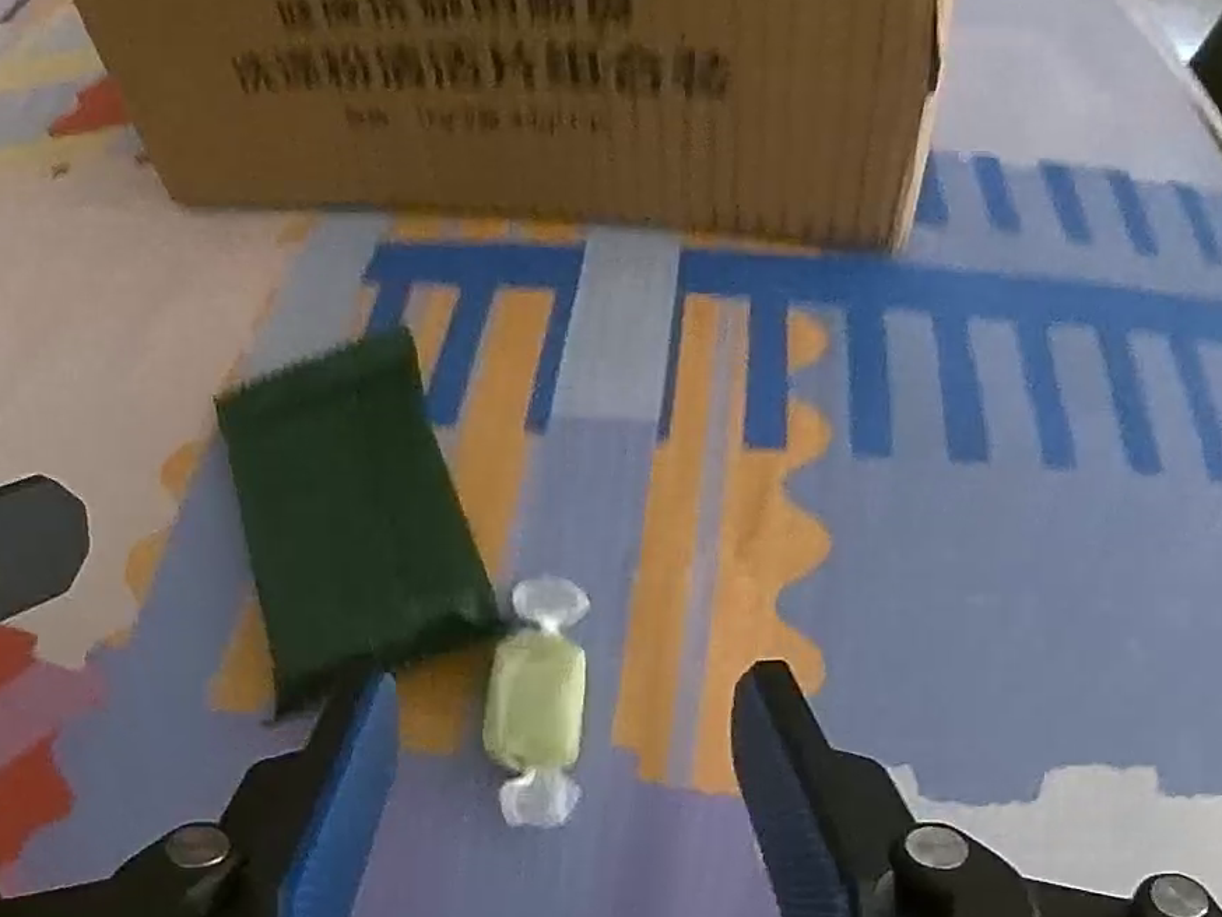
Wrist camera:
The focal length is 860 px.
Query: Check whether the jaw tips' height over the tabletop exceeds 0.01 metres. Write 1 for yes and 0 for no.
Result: 1
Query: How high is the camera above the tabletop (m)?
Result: around 0.16 metres
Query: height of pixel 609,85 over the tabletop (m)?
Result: around 0.05 metres
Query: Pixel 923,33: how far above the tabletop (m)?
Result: around 0.07 metres
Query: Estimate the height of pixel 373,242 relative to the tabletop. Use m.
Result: around 0.00 metres
